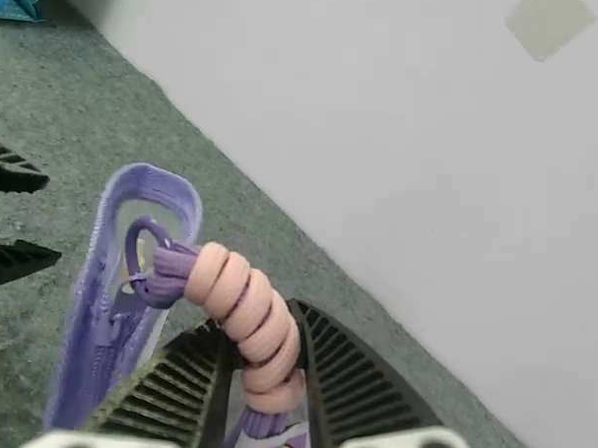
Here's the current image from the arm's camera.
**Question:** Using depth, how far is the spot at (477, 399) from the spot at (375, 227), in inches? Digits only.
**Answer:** 11.1

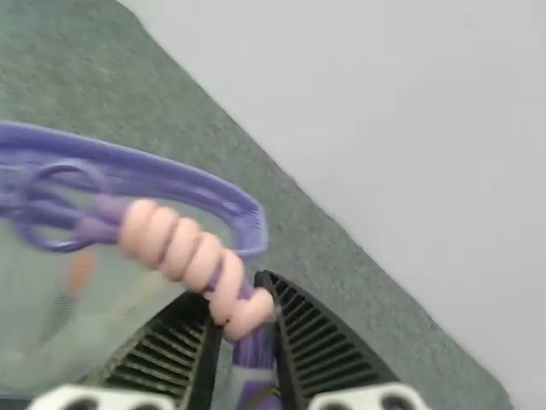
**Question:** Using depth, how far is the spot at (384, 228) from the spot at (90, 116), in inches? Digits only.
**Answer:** 16.0

